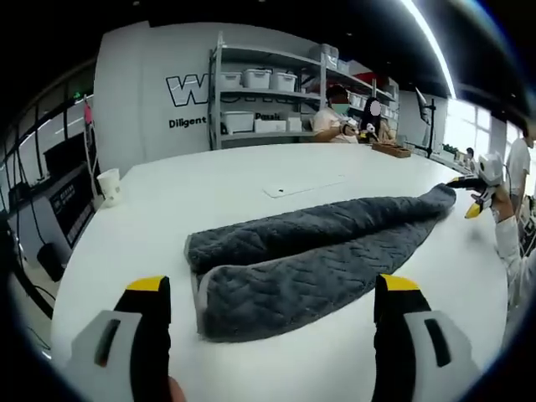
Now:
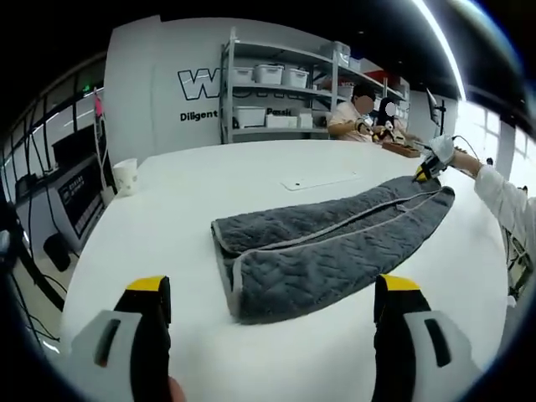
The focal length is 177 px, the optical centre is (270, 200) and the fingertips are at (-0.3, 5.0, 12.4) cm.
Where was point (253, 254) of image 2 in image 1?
[223, 269]
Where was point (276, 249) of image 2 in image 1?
[250, 263]
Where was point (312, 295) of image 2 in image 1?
[284, 315]
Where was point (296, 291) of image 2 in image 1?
[265, 311]
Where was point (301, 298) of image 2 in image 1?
[271, 319]
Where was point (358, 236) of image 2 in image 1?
[343, 246]
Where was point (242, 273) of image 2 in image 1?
[208, 291]
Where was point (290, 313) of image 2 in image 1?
[259, 334]
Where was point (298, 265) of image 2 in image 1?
[270, 281]
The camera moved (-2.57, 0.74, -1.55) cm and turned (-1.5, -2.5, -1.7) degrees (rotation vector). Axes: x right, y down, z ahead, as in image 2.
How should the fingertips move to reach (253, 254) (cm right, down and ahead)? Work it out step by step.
In image 1: (223, 269)
Lens distortion: too large to triangulate
Depth ≈ 19.7 cm
Right of the camera ≈ -2.0 cm
Down from the camera ≈ 6.2 cm
From the fingertips = (right, down, depth) − fingertips = (-2.0, 6.2, 19.7) − (-0.3, 5.0, 12.4) = (-1.7, 1.2, 7.3) cm
Would closing now pinch that exact spot? no
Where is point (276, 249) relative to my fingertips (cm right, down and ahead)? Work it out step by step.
In image 1: (250, 263)
Lens distortion: too large to triangulate
Depth ≈ 21.9 cm
Right of the camera = (x − centre x) × depth / focal length = (276 − 270) × 21.9 / 177 = 0.7 cm
Down from the camera = (y − centre y) × depth / focal length = (249 − 200) × 21.9 / 177 = 6.1 cm
From the fingertips = (right, down, depth) − fingertips = (0.7, 6.1, 21.9) − (-0.3, 5.0, 12.4) = (1.0, 1.1, 9.5) cm
Would closing now pinch that exact spot? no
